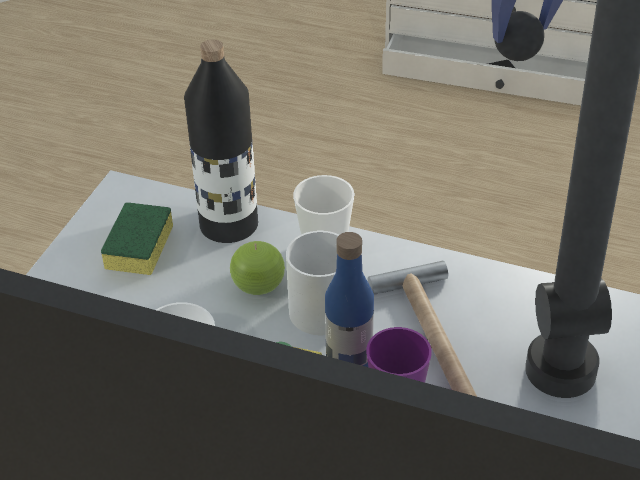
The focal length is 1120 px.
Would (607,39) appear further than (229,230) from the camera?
No

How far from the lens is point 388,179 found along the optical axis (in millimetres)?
3167

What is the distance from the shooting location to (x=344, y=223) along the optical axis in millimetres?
1557

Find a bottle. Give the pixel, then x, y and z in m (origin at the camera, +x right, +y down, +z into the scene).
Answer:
[349,304], at (0.035, 0.077, 1.333)

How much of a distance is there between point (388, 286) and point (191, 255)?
295 mm

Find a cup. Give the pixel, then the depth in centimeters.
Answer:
(324, 201), 161.0 centimeters

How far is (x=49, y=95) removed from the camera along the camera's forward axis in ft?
11.49

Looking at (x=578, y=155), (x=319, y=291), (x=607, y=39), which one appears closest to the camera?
(x=607, y=39)

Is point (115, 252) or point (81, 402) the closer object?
point (81, 402)

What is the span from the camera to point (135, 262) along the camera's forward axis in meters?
1.58

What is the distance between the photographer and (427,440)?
684 millimetres

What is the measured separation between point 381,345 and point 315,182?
0.32 meters

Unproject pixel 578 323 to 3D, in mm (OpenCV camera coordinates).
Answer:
(309, 100, 1335)

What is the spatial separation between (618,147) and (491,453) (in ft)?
1.97

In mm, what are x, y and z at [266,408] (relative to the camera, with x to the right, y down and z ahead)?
(-35, 109, 722)

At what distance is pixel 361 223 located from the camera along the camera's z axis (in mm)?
3031

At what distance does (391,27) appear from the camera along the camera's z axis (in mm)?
3513

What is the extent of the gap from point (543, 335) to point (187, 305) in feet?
1.55

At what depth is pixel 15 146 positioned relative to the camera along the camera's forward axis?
10.865ft
